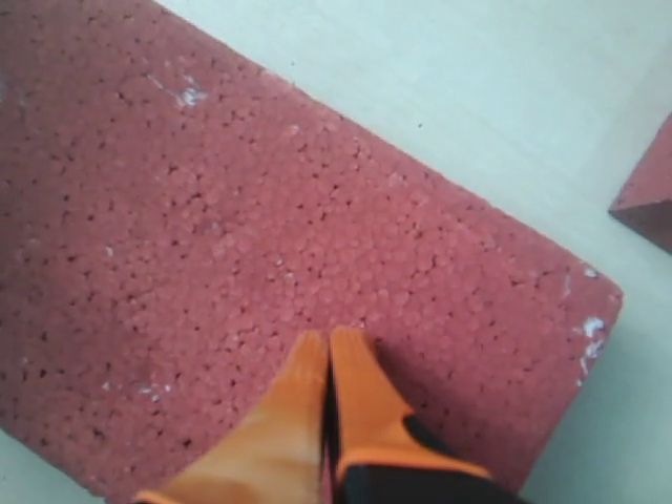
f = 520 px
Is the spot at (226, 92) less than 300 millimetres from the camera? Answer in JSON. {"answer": true}
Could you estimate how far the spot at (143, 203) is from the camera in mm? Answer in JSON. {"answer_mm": 133}
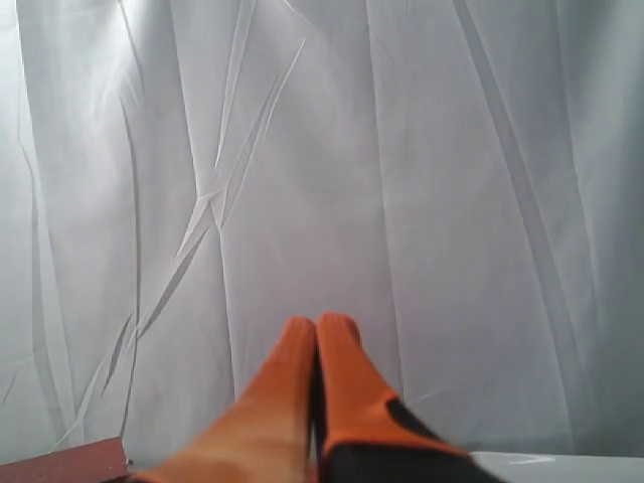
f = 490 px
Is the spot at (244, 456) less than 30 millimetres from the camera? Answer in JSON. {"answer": false}
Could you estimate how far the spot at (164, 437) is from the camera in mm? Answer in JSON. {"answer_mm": 749}
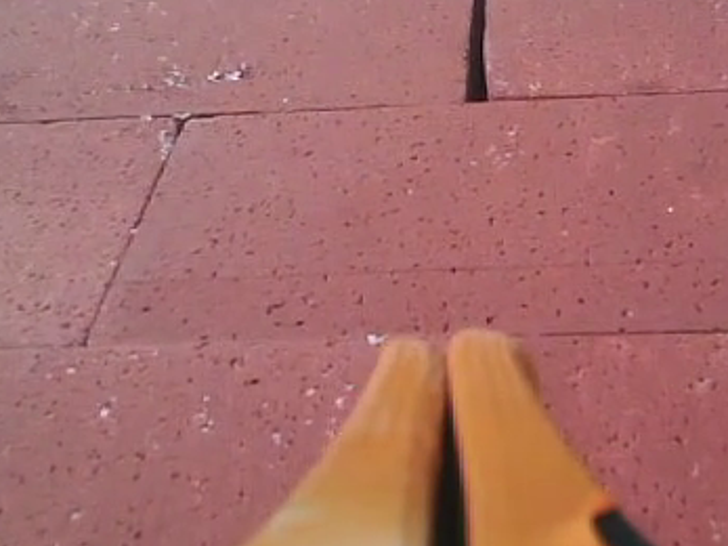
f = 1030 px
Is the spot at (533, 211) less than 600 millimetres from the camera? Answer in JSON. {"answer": true}
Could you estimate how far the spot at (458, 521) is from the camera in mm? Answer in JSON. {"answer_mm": 99}
